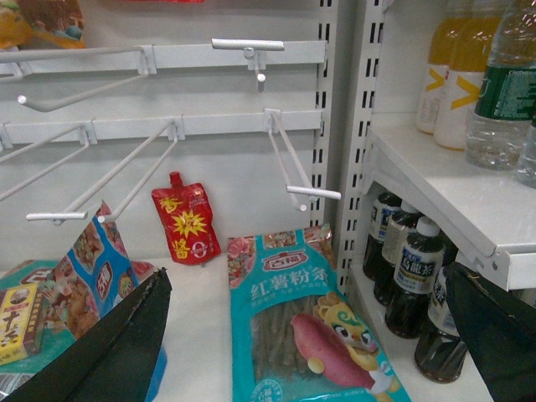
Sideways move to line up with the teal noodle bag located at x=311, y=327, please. 4.0 centimetres to the right
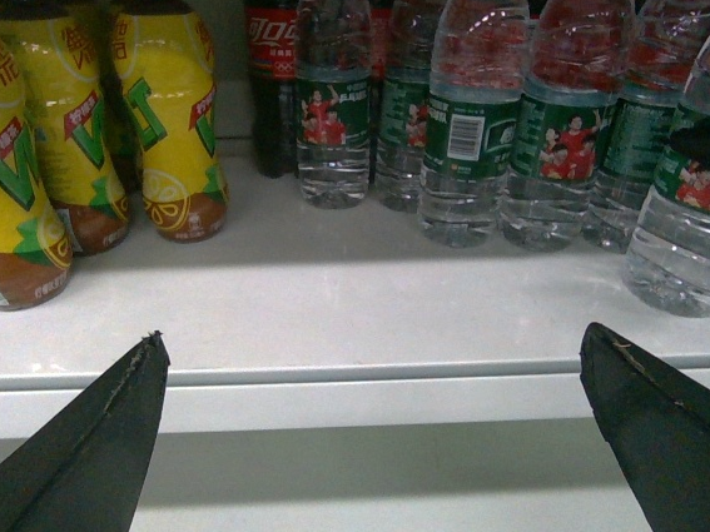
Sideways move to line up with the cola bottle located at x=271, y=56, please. 5.3 centimetres to the left
